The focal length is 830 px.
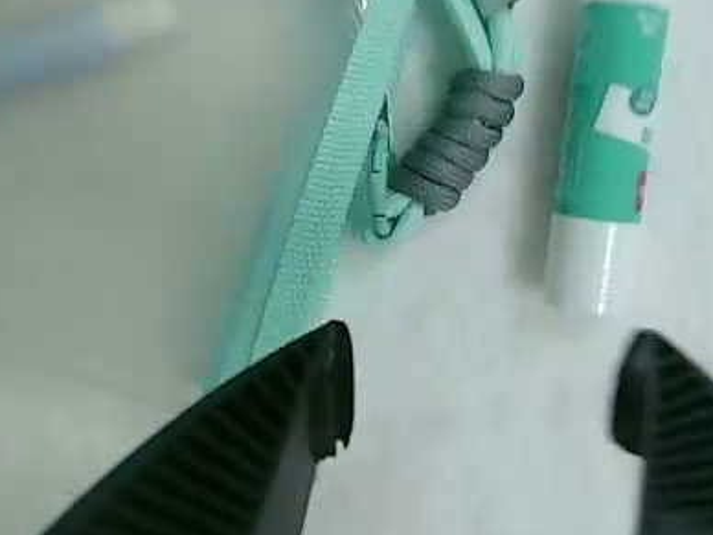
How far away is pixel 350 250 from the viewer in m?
0.206

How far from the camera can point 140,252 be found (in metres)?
0.211

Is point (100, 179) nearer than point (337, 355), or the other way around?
point (337, 355)

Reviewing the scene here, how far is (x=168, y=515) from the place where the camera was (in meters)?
0.093

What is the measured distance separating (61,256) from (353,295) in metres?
0.074

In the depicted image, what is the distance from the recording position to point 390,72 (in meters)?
0.194

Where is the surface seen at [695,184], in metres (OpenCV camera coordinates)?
(0.083, -0.020, 0.198)

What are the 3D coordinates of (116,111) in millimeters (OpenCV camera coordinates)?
(-58, -38, 206)

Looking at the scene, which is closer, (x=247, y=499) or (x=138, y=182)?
(x=247, y=499)

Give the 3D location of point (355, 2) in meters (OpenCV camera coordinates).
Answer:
(0.000, -0.063, 0.196)

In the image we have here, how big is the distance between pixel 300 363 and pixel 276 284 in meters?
0.083

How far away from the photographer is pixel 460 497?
0.211 metres

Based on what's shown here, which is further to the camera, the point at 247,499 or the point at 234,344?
the point at 234,344

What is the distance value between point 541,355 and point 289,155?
0.080 metres

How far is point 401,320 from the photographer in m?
0.207

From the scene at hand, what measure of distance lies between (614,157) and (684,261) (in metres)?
0.035

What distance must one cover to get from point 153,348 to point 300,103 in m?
0.072

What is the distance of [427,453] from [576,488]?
0.039 m

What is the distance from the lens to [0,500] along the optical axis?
225 mm

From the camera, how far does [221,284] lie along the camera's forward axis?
210 mm

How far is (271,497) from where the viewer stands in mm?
99
